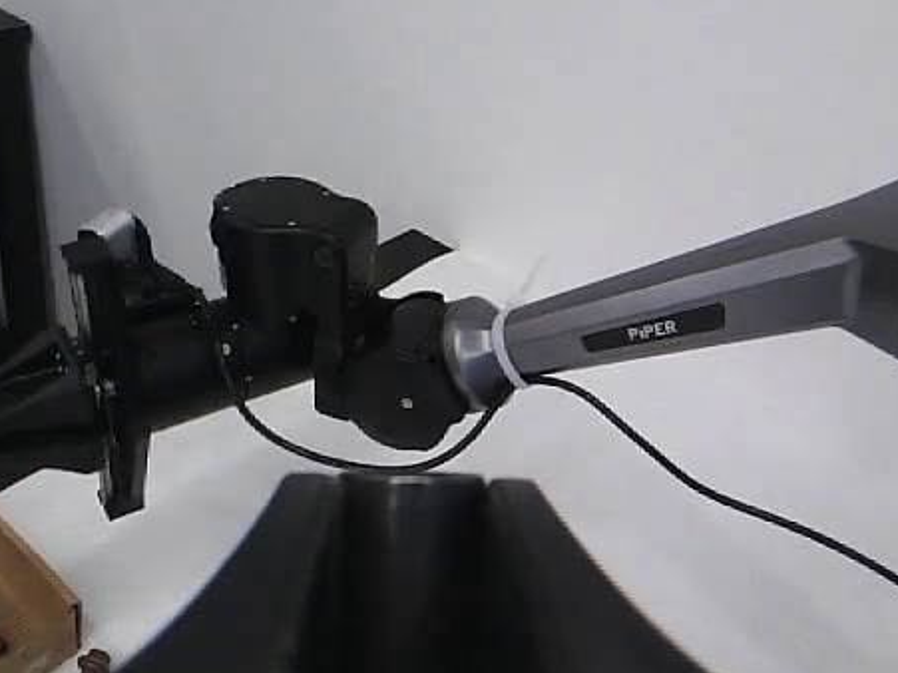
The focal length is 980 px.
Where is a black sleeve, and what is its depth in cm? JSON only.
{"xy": [401, 652], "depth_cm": 10.4}
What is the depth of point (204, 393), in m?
0.479
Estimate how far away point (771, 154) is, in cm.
75.3
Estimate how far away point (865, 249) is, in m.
0.365
